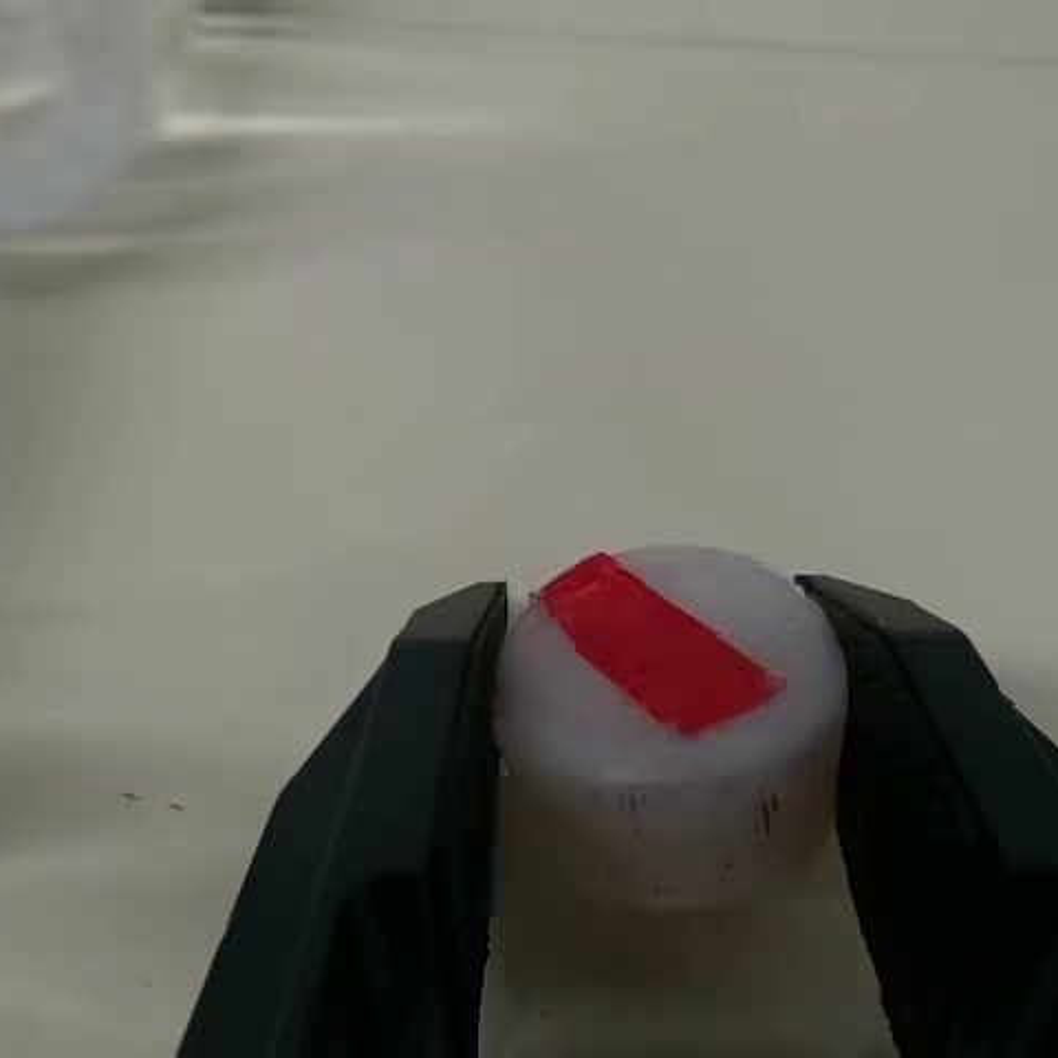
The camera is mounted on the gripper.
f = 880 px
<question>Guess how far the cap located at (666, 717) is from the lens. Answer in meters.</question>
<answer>0.076 m, roughly.</answer>
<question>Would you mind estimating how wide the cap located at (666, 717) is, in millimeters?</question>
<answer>It's about 31 mm across.</answer>
